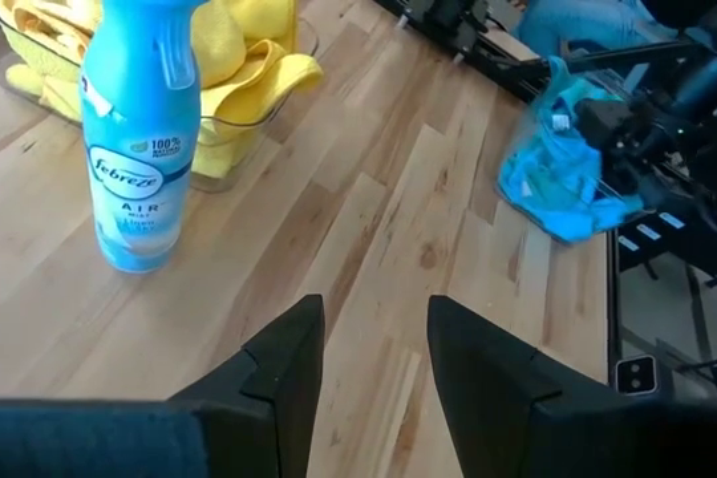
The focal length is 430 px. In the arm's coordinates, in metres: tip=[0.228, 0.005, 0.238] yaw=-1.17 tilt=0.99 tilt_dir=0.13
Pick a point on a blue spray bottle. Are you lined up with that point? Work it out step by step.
Blue spray bottle: at (140, 81)
Where the gripper would land if it went straight down: (223, 450)
Gap right in the picture ≈ -0.086 m
Gap up in the picture ≈ 0.116 m
Picture right, in the arm's axes = (cos(yaw), sin(yaw)) = (cos(-1.17), sin(-1.17)) = (0.390, -0.921)
Picture up, in the arm's axes = (-sin(yaw), cos(yaw)) = (0.921, 0.390)
Move = gap right × picture right + gap up × picture up = -0.086 × (0.390, -0.921) + 0.116 × (0.921, 0.390) = (0.073, 0.124) m
Goal = tip + move = (0.228, 0.005) + (0.073, 0.124) = (0.301, 0.129) m
Length of the move = √(0.073² + 0.124²) = 0.144 m
Lined up (within 0.02 m)? 0.144 ≥ 0.02, so no
